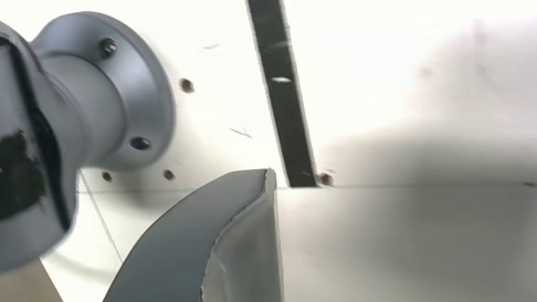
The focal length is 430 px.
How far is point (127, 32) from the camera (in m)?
0.256
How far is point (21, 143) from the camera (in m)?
0.199
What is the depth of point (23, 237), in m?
0.213
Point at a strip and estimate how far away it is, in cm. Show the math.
Position in the image: (276, 71)
Edge pixels: (263, 70), (292, 63)
Span in the image = √((292 - 263)² + (70 - 63)²) = 30 px
Physical span ≈ 1.7 cm
Distance from the camera = focal length × physical span / span in the image = 430 × 1.7 / 30 = 24.4 cm
